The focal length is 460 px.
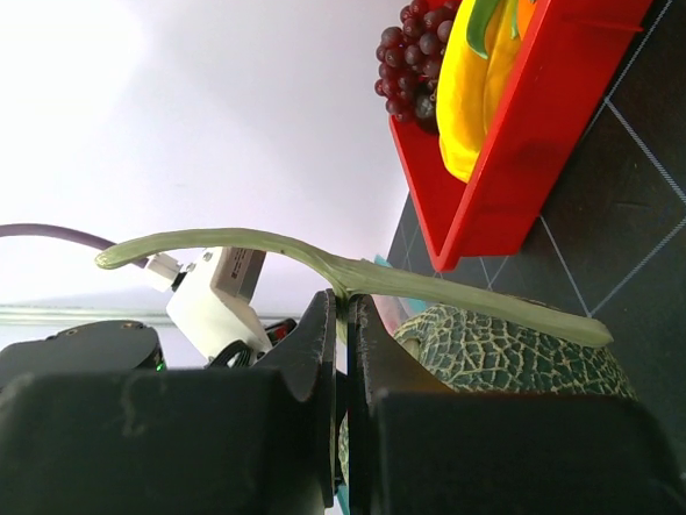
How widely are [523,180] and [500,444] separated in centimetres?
34.4

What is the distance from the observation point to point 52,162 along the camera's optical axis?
0.710m

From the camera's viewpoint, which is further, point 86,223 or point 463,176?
point 86,223

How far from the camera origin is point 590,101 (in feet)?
1.002

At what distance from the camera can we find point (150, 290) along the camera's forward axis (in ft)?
3.152

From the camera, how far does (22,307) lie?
3.156 ft

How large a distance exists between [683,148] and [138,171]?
28.13 inches

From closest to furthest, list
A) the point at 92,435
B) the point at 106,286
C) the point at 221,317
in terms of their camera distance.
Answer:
1. the point at 92,435
2. the point at 221,317
3. the point at 106,286

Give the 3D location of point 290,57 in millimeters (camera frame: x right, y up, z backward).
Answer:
(-70, 267, -604)

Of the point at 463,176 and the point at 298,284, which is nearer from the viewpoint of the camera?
the point at 463,176

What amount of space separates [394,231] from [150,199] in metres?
0.441

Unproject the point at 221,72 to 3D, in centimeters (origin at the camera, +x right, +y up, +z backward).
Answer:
(-16.4, 25.0, -61.5)

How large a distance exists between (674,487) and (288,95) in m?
0.671

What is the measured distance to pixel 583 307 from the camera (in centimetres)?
32.3

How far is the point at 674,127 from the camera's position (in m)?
0.251

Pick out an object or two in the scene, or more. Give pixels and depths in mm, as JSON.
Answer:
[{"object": "stem", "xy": [467, 299], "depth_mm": 137}]

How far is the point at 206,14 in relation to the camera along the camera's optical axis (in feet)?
1.827

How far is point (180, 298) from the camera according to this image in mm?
255
